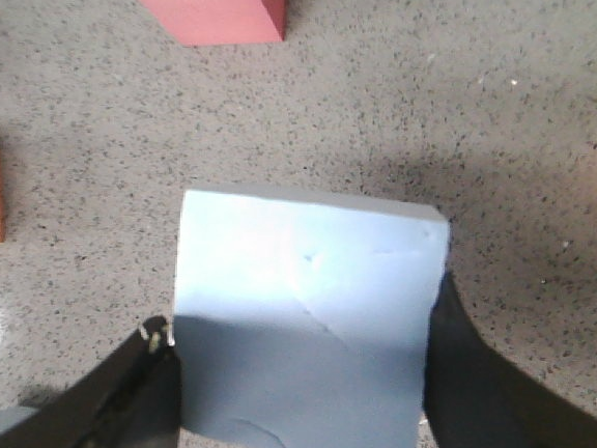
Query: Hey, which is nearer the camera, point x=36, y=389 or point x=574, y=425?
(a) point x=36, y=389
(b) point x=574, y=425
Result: b
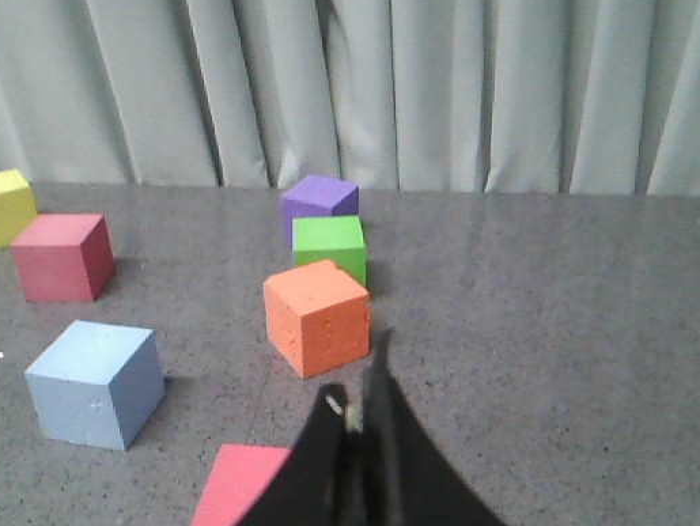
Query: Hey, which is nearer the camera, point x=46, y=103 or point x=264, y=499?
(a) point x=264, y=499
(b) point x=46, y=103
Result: a
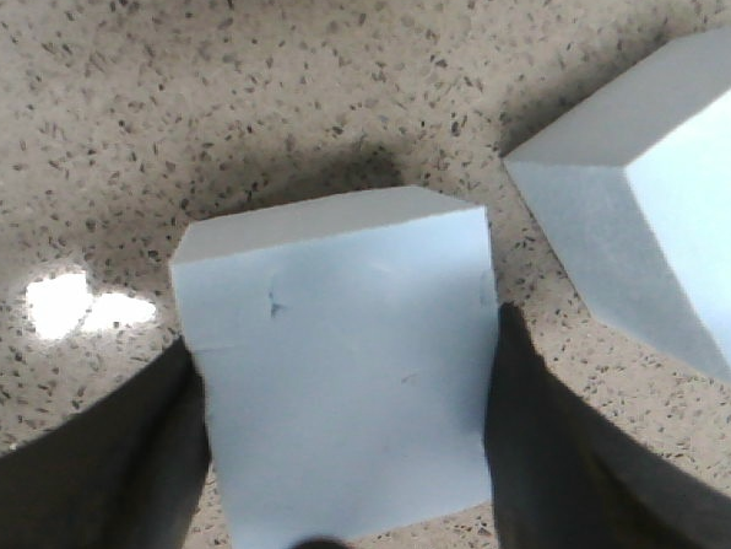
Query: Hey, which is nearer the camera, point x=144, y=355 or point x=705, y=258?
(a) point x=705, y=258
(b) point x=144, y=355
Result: a
